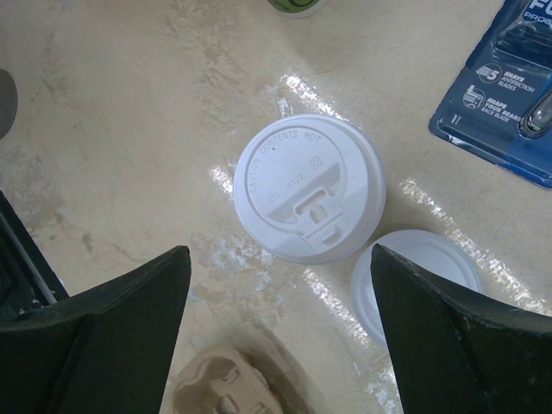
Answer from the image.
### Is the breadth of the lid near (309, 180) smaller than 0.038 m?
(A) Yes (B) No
(B) No

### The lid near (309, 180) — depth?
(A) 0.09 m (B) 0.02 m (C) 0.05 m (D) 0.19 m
(D) 0.19 m

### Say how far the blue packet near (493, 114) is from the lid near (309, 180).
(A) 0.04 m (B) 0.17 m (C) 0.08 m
(B) 0.17 m

